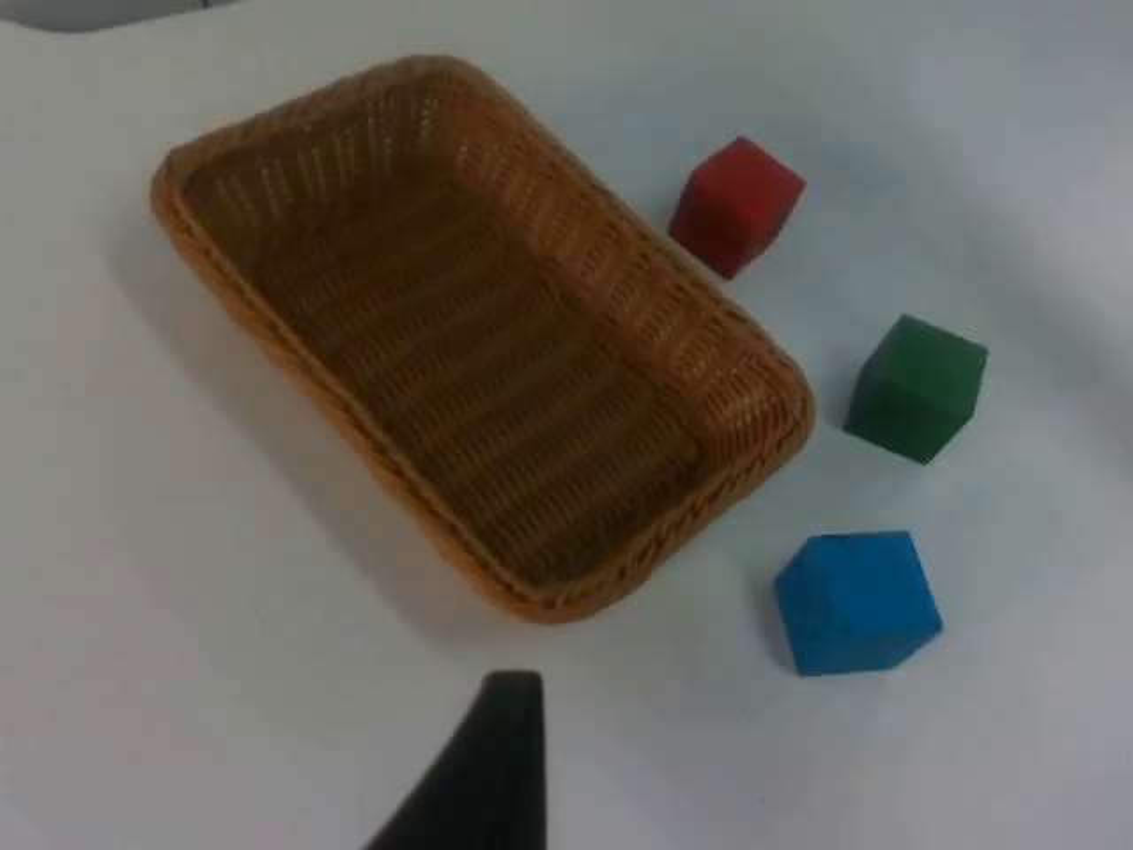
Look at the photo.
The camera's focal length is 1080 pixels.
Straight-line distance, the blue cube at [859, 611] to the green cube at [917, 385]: 14 cm.
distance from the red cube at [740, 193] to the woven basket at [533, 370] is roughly 16 cm
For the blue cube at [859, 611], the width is 7 cm.
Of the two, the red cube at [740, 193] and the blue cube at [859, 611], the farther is the red cube.
